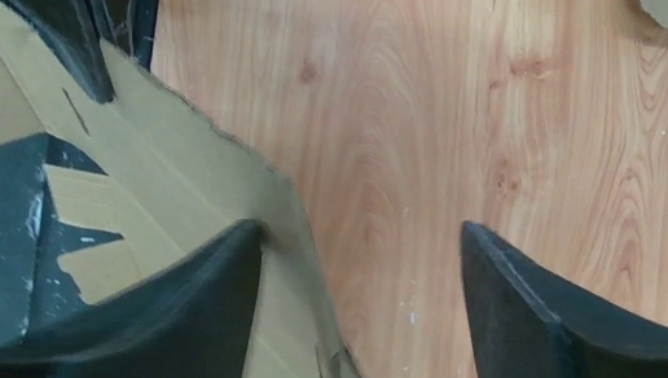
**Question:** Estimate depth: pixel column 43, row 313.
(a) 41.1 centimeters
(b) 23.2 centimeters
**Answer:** a

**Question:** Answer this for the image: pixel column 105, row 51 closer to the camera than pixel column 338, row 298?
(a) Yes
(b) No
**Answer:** a

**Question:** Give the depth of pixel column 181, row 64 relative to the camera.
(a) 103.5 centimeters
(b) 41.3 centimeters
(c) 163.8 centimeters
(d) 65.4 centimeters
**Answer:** b

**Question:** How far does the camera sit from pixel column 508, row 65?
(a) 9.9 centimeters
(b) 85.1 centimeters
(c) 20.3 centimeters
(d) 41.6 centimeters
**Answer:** d

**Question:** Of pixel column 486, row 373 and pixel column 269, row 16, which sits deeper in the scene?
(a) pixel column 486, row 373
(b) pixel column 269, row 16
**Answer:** b

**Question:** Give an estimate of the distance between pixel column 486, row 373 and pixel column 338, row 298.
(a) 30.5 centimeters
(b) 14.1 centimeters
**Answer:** a

